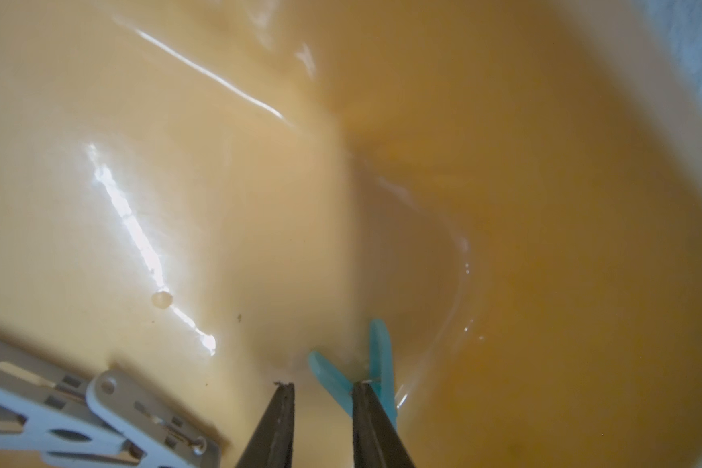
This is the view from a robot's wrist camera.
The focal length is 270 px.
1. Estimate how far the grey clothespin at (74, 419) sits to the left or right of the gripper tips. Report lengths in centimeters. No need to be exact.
8 cm to the left
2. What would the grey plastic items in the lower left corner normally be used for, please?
Hanging up laundry
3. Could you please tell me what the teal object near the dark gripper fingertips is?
A clothespin
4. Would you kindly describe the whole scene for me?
The camera is looking down into a shiny yellow-orange plastic container. Grey clothespins lie at the lower left, and a teal one is at the bottom near the dark fingertips of the gripper. A bit of a bluish surface shows beyond the container's rim at the top right.
